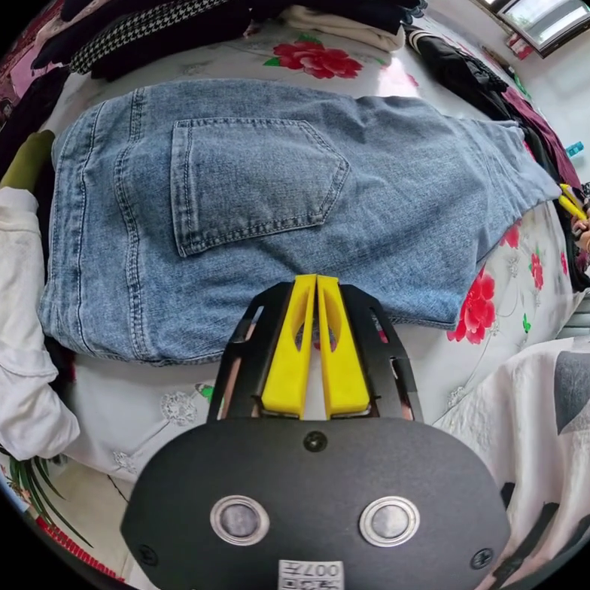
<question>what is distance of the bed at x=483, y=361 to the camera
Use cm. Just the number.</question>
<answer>28.4</answer>
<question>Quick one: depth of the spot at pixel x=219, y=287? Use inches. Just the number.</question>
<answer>9.0</answer>
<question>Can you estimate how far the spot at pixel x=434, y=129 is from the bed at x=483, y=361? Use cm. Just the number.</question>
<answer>44.5</answer>
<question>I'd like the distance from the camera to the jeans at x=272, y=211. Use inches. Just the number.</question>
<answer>8.7</answer>
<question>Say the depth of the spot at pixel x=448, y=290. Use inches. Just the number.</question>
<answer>9.7</answer>
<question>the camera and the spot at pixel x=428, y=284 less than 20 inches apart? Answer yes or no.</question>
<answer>yes</answer>
